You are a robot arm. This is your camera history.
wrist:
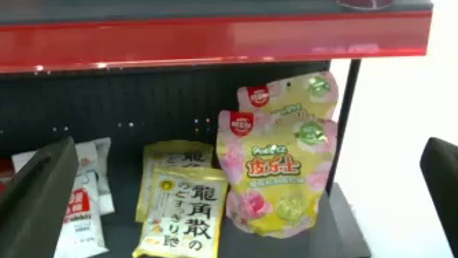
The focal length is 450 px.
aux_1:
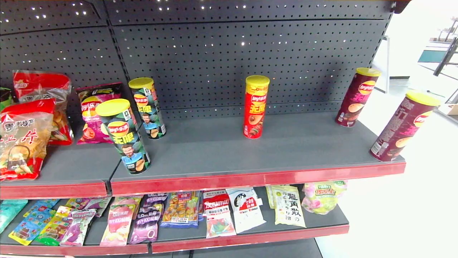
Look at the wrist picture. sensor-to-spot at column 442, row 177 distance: 117 mm.
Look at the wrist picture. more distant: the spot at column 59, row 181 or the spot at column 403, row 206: The spot at column 403, row 206.
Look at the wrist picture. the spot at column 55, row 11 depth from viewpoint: 394 mm.
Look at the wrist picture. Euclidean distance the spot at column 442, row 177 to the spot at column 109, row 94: 728 mm.
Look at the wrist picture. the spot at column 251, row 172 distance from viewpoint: 671 mm.
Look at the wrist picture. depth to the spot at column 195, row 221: 715 mm.
